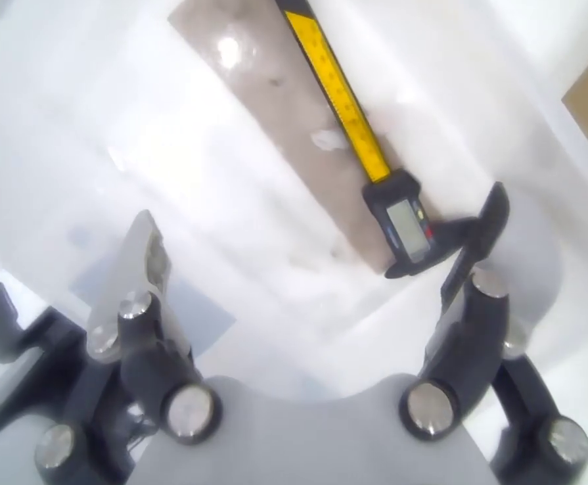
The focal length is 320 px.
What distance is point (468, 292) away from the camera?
0.076 m

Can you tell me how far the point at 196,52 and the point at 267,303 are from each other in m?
0.179

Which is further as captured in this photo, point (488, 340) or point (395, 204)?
point (395, 204)

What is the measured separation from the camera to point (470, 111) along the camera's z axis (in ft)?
0.590

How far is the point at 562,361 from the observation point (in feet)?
0.865

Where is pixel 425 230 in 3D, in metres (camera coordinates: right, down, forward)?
(0.084, -0.007, 0.197)

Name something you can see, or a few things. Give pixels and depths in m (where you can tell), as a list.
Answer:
- clear bin [564,138]
- digital caliper [327,78]: 0.168 m

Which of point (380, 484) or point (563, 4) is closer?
point (380, 484)

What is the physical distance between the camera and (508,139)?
0.186m

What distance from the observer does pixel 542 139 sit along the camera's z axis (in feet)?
0.603

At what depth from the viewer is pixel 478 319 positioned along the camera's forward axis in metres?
0.071

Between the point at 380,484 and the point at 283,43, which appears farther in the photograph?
the point at 283,43

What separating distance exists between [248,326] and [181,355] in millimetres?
189

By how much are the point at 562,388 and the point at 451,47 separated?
315mm

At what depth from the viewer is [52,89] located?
0.634 feet

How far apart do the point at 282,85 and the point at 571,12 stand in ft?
0.594

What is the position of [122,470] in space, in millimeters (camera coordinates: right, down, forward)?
(-36, 47, 72)

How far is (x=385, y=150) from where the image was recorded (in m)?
0.194
